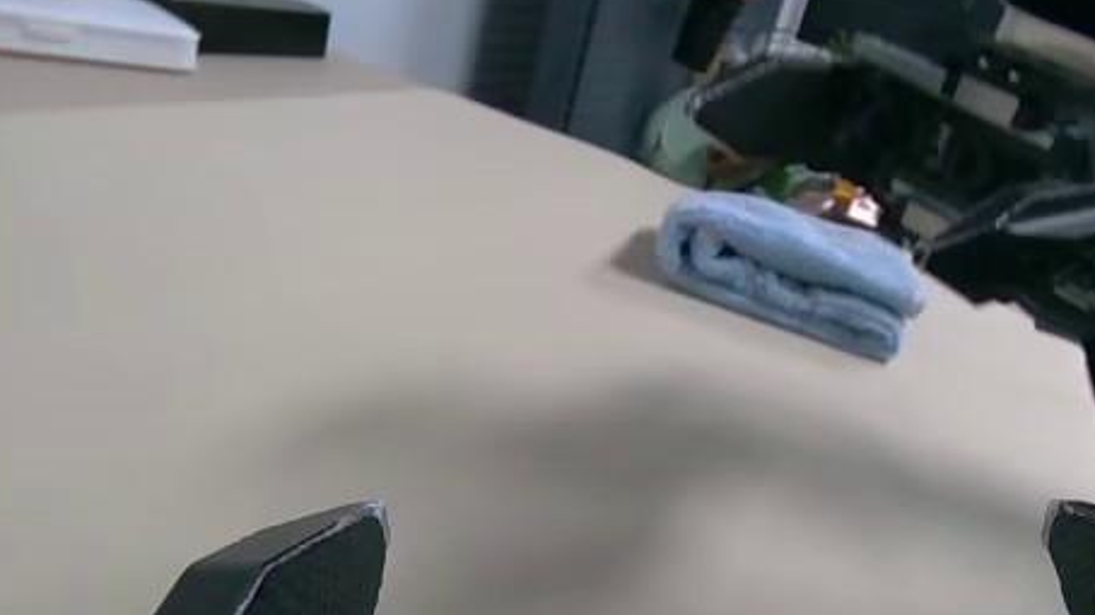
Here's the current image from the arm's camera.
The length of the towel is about 0.149 metres.
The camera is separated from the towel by 0.530 metres.
